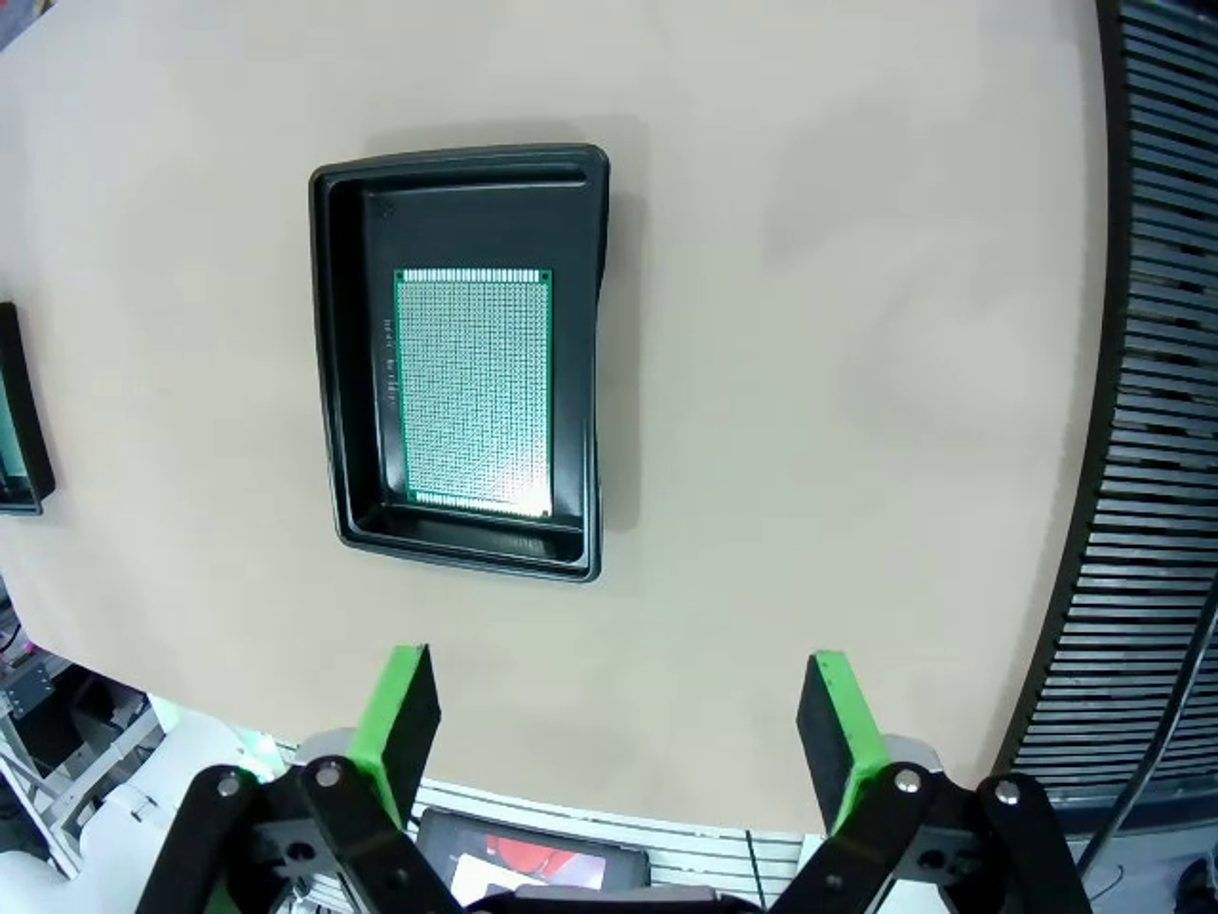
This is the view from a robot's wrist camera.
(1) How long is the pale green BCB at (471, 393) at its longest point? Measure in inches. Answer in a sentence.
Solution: In real life, the pale green BCB at (471, 393) is about 4.7in long.
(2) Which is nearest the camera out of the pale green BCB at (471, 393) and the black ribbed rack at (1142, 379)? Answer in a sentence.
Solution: Of the pale green BCB at (471, 393) and the black ribbed rack at (1142, 379), the lower depth value goes to the black ribbed rack.
